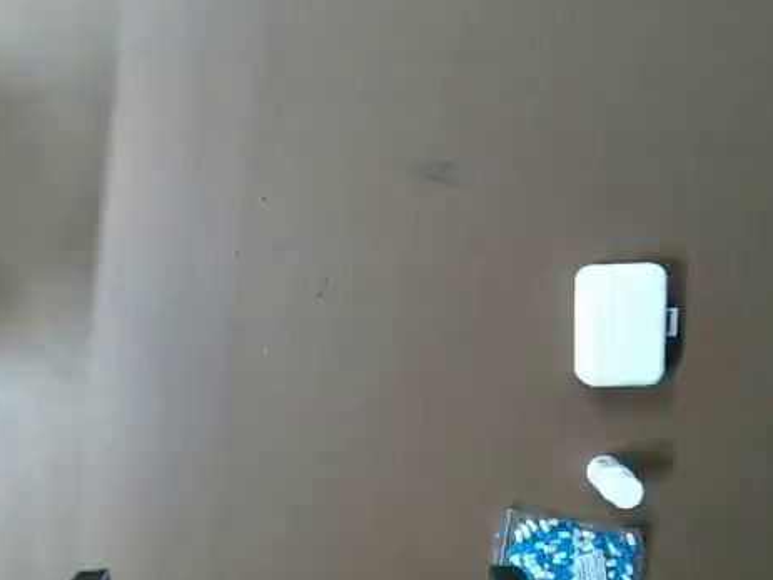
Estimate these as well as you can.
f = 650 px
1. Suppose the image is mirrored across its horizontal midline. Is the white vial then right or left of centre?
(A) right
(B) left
(A) right
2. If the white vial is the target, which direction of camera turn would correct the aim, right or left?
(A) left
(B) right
(B) right
